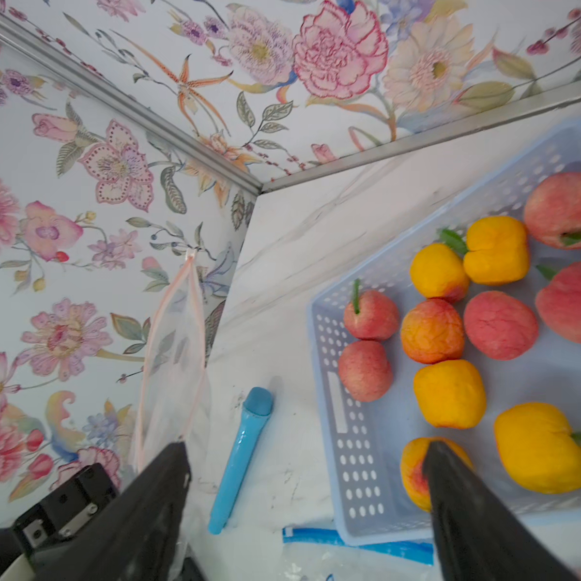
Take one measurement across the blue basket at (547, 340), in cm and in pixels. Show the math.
Actual size: about 26.5 cm
Edge pixels: (524, 151), (569, 517)
Size in pixels = sqrt((569 - 524)^2 + (517 - 151)^2) = 369 px
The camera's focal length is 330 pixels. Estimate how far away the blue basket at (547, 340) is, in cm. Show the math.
Depth = focal length * actual size / size in pixels = 330 * 26.5 / 369 = 23.7 cm
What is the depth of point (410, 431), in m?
0.375
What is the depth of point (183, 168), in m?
0.800
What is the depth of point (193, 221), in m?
0.818
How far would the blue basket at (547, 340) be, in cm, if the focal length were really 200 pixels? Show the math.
Depth = focal length * actual size / size in pixels = 200 * 26.5 / 369 = 14.4 cm
